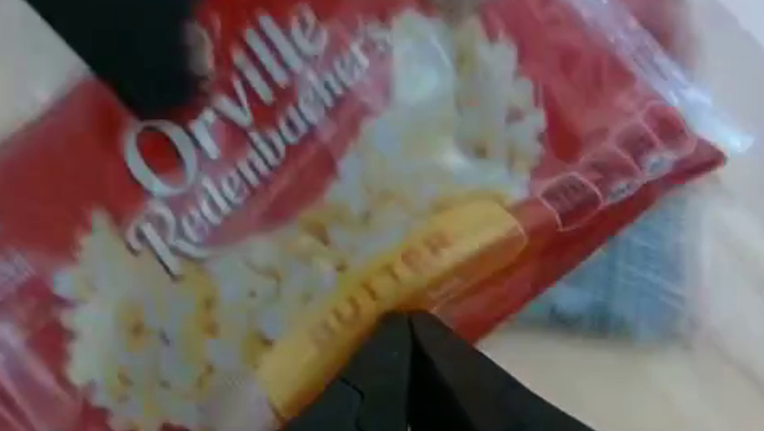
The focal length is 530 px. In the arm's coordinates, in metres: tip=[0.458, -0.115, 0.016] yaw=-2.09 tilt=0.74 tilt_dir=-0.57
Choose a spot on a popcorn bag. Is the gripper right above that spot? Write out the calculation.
Popcorn bag: at (318, 226)
Going straight down, the gripper lands at: (395, 349)
Error right in the picture ≈ -0.018 m
Error up in the picture ≈ 0.020 m
Picture right, in the arm's axes = (cos(yaw), sin(yaw)) = (cos(-2.09), sin(-2.09)) = (-0.496, -0.868)
Picture up, in the arm's axes = (-sin(yaw), cos(yaw)) = (0.868, -0.496)
Move = error right × picture right + error up × picture up = -0.018 × (-0.496, -0.868) + 0.020 × (0.868, -0.496) = (0.026, 0.006) m
New position = tip + move = (0.458, -0.115) + (0.026, 0.006) = (0.484, -0.109) m
Length of the move = √(0.026² + 0.006²) = 0.027 m
Lined up (within 0.02 m)? 0.027 ≥ 0.02, so no
